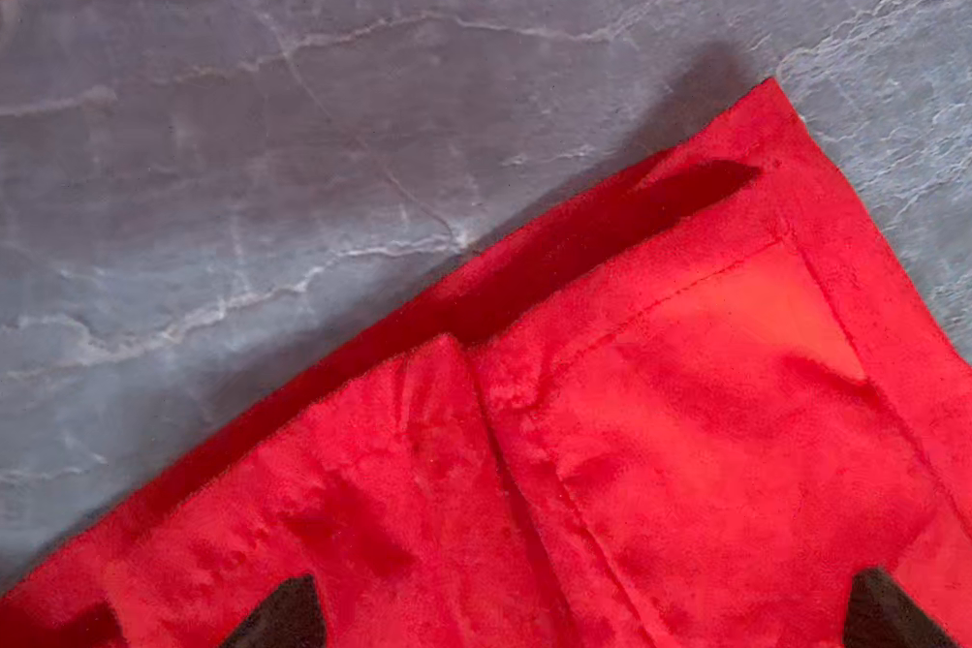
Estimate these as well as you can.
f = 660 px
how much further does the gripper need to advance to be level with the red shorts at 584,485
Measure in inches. 2.7 inches
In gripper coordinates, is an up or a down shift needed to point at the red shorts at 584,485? down
